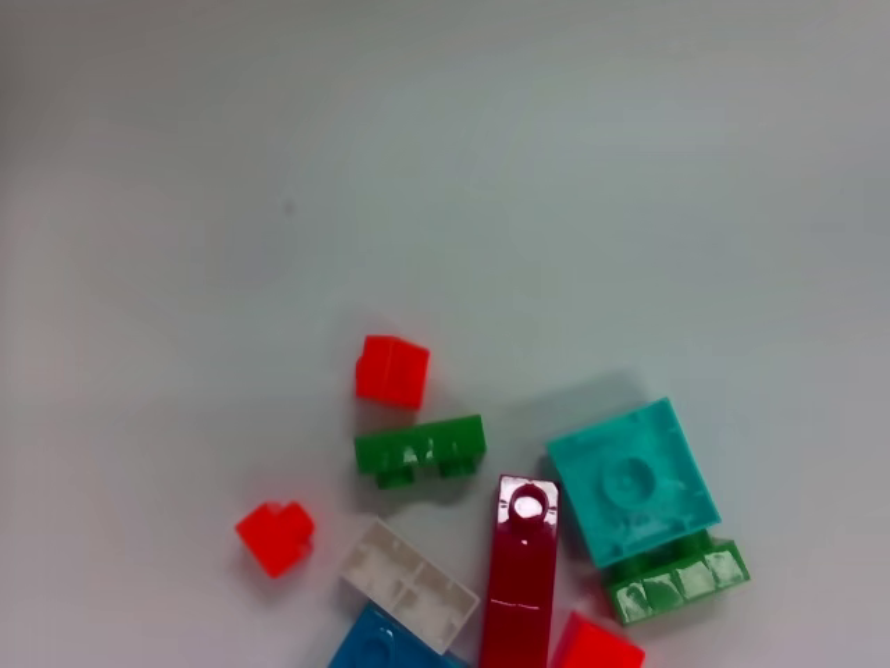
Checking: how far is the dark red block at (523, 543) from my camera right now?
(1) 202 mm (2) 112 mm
1
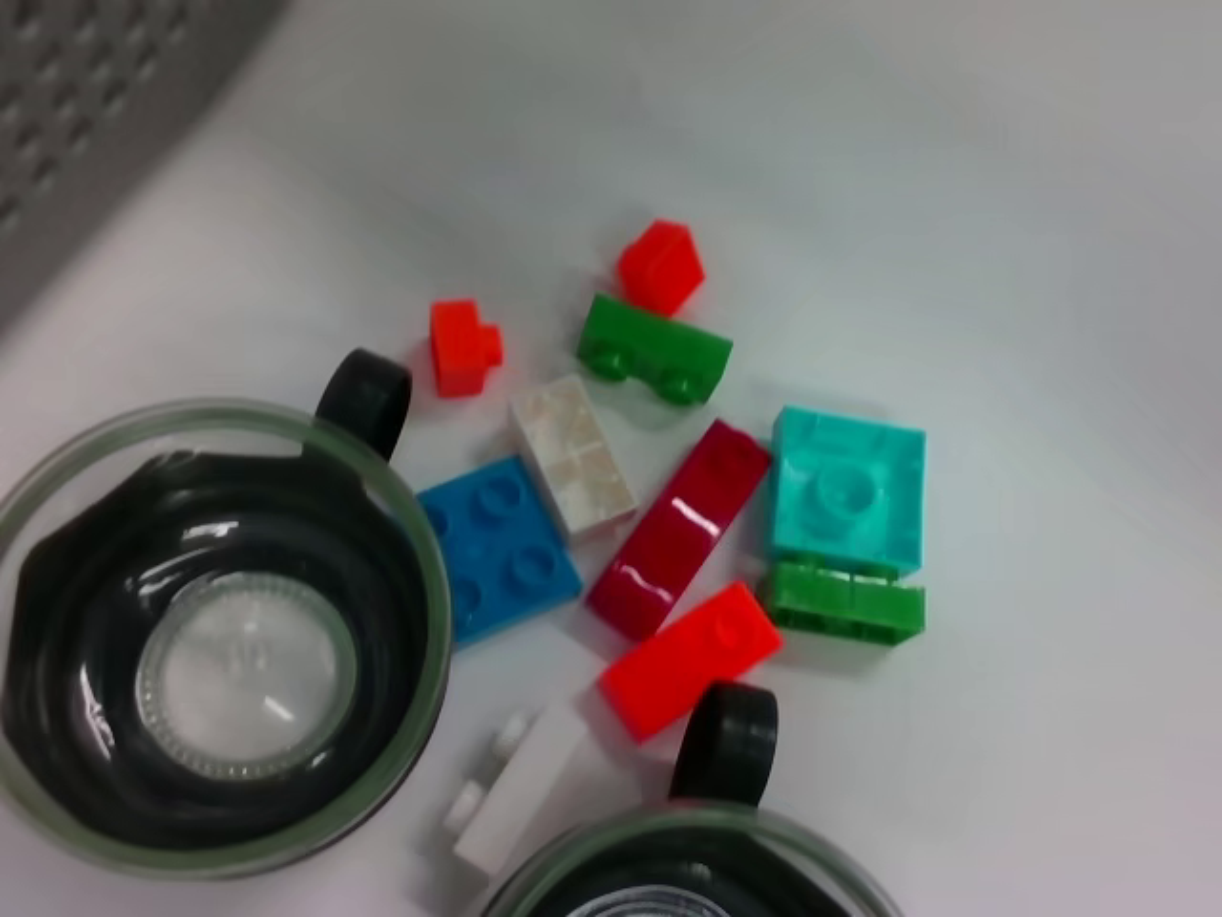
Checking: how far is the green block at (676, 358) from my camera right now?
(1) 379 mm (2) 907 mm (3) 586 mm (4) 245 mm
4
